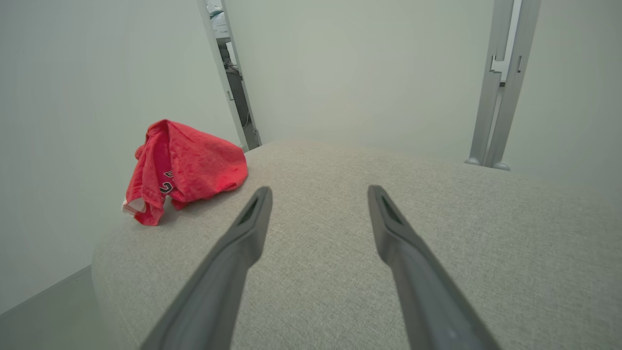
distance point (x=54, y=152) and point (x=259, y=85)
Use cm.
around 77.6cm
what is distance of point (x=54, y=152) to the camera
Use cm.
around 63.9cm
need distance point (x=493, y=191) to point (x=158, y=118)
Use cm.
around 93.0cm
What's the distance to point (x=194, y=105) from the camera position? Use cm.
around 87.8cm
